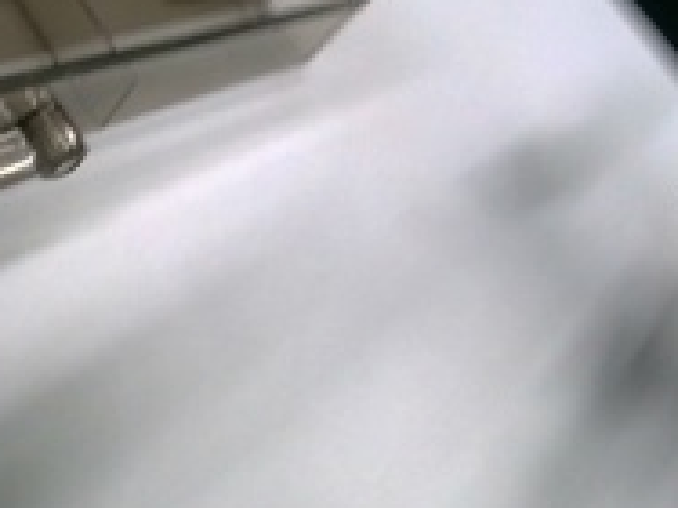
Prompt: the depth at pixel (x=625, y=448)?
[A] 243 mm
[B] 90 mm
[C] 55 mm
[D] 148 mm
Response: A

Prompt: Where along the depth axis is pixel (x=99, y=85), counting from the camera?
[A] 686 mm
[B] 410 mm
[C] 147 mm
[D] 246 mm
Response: C

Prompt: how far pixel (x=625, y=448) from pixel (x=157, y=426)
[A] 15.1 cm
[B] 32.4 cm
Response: A

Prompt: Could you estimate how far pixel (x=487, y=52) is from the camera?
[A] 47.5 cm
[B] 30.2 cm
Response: B

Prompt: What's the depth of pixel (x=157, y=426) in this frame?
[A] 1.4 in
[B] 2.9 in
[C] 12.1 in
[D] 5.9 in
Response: D

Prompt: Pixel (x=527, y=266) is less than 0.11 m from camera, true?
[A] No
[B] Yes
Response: A

